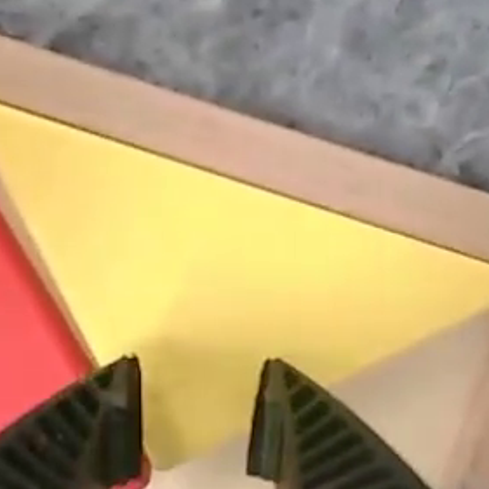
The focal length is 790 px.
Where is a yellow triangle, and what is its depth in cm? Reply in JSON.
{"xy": [192, 268], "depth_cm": 12.7}
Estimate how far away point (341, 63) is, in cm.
13.0
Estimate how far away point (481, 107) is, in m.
0.131
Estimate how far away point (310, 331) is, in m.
0.127
